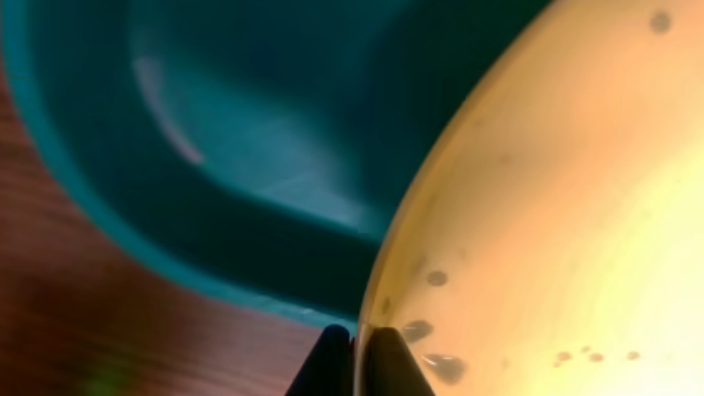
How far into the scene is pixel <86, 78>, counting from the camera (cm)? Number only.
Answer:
9.4
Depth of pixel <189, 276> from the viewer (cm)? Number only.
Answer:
10.9
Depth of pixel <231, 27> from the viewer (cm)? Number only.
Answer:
9.5
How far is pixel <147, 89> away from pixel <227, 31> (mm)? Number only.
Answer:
20
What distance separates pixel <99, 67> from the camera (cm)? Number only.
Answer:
9.5
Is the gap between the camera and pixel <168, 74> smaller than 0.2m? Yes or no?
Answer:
Yes.
